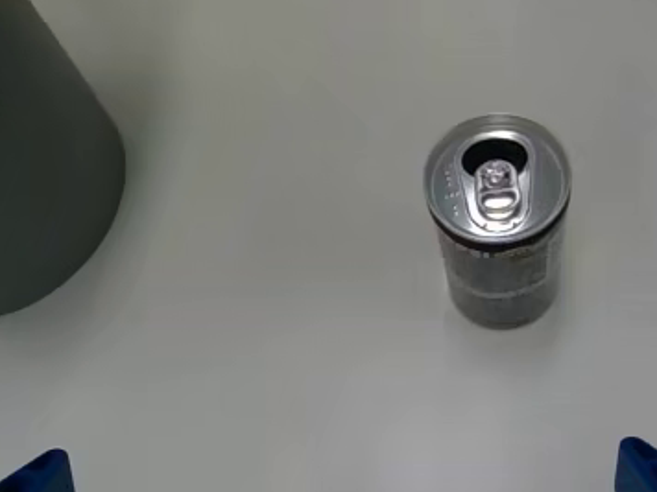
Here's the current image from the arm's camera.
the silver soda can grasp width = 4 centimetres
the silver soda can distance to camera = 26 centimetres
